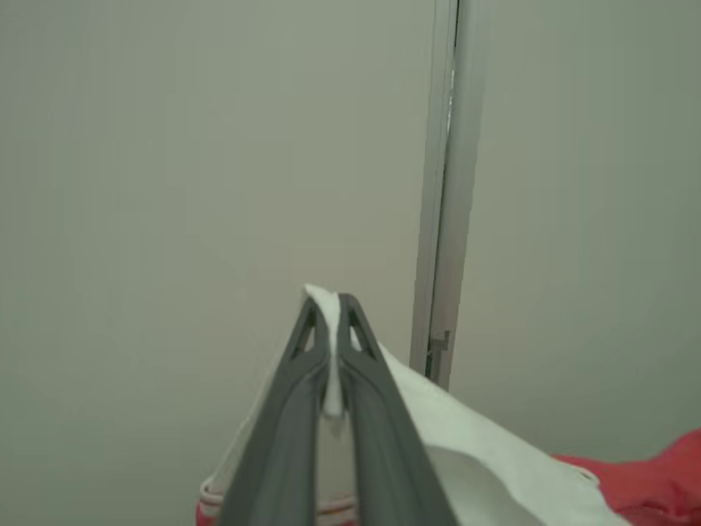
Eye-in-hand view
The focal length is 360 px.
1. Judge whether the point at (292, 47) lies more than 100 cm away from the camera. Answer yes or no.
No
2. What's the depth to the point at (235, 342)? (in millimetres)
492 mm
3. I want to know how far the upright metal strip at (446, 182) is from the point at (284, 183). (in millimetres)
229 mm
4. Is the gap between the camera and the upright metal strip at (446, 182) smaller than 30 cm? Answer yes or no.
No
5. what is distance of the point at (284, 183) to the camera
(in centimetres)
45.7 cm
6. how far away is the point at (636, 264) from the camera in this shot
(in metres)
0.643 m
